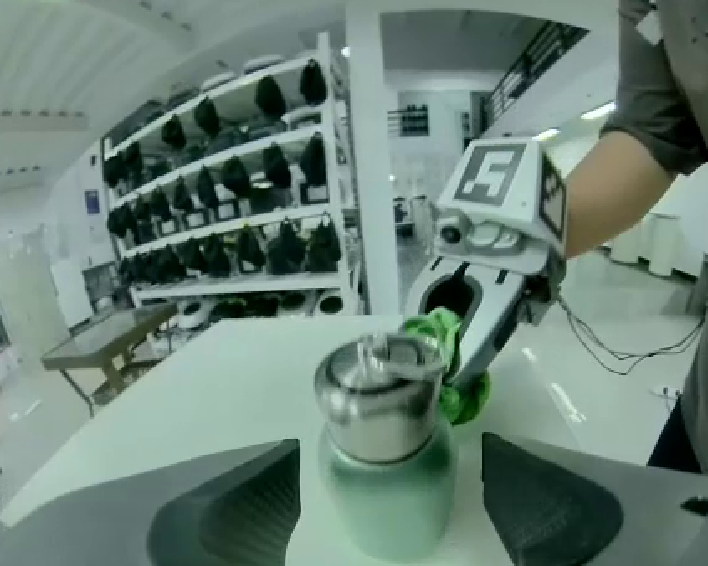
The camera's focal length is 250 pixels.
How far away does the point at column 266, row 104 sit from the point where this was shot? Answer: 1255 mm from the camera.
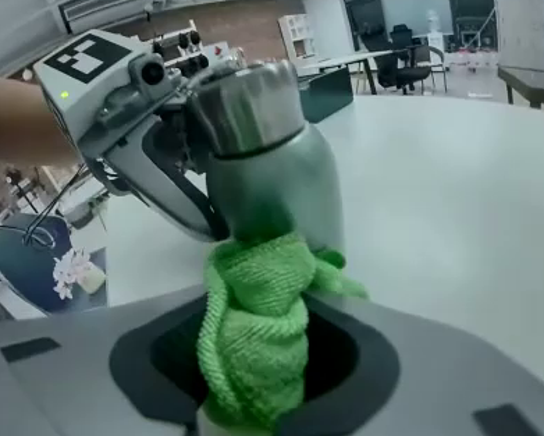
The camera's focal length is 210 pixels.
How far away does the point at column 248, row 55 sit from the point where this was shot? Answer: 3645 mm from the camera.
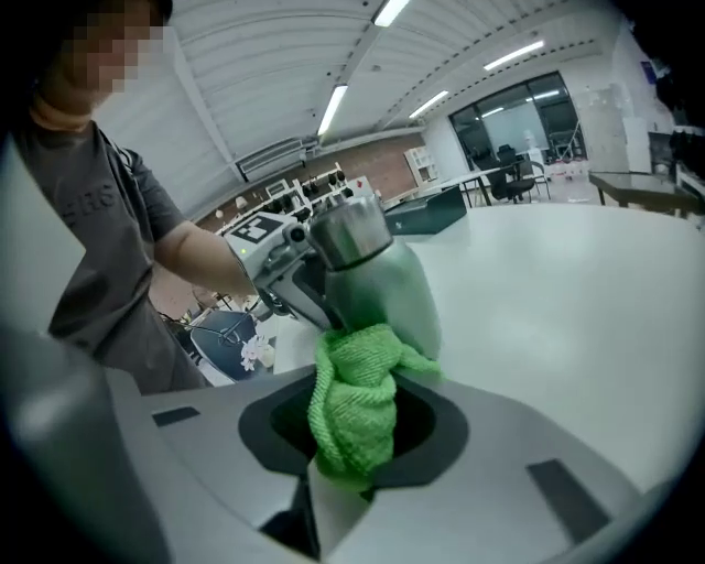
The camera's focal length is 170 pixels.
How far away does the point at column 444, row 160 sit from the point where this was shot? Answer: 4269 mm from the camera.
